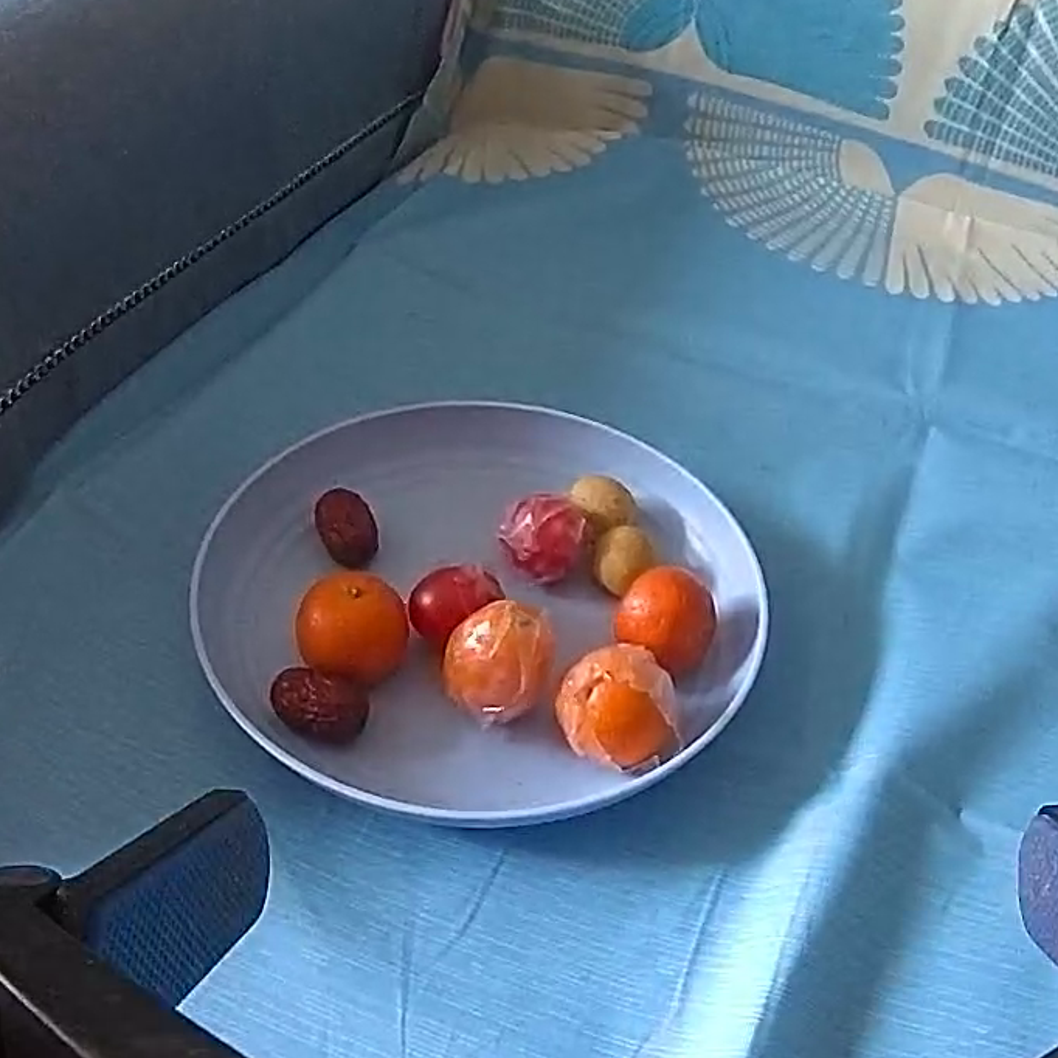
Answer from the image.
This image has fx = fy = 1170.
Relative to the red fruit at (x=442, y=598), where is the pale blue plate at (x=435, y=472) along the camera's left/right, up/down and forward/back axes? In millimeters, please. 15 mm to the left / 45 mm up / 68 mm forward.
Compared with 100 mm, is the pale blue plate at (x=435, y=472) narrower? Nope.
